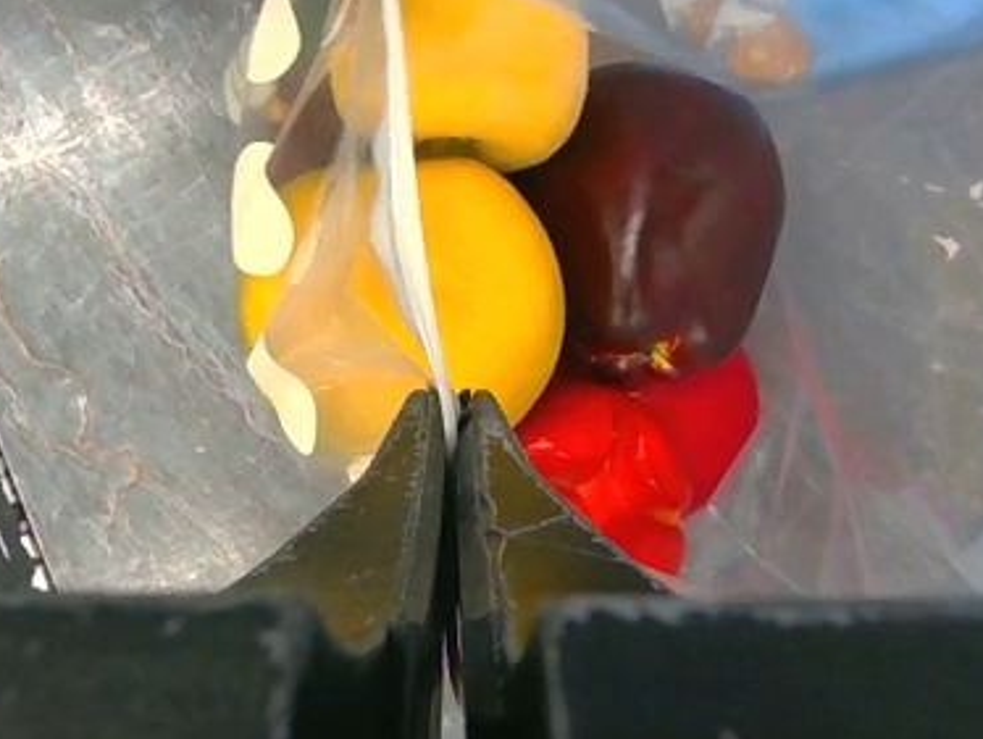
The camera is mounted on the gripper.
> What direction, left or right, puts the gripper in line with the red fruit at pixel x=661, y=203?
right
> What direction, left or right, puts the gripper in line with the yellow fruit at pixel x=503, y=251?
right
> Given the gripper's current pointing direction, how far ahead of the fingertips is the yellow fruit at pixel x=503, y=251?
7.1 centimeters
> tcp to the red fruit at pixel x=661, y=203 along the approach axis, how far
9.0 centimeters
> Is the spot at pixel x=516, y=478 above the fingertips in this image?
no
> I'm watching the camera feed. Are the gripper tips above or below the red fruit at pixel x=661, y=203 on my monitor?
below
